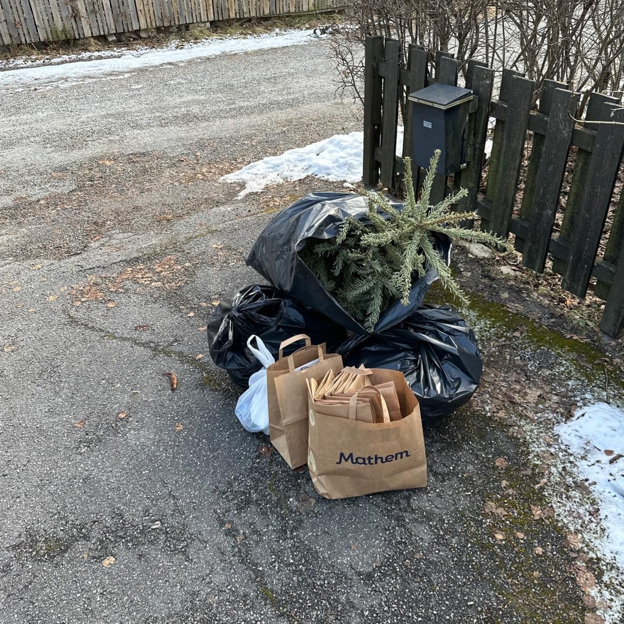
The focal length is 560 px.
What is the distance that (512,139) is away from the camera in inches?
140

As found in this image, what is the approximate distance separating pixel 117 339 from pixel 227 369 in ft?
3.32

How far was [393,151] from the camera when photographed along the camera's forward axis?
186 inches

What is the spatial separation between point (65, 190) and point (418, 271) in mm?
4088

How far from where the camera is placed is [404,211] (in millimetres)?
2769

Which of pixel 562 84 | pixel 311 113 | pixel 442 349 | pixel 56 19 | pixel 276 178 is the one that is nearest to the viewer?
pixel 442 349

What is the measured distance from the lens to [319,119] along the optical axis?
23.1ft

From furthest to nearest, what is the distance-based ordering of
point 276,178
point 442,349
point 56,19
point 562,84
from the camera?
1. point 56,19
2. point 276,178
3. point 562,84
4. point 442,349

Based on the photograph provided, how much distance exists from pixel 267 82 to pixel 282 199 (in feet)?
14.3

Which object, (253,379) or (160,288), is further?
(160,288)

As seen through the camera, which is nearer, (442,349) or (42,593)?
(42,593)

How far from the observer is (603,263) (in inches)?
126

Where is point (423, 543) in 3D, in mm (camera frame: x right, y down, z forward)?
(454, 939, 2250)

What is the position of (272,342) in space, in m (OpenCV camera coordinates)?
(-0.21, 0.16, 2.86)

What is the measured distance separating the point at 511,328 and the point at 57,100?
7.31 meters

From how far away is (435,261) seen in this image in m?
2.64

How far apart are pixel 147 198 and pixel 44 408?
9.03 feet

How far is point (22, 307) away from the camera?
3.82 m

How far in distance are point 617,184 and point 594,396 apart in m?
2.84

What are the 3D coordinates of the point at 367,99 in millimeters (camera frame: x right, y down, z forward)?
(467, -1794, 4701)

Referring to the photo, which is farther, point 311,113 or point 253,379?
point 311,113

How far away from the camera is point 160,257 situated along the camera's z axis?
431cm

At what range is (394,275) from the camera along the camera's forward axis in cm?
261
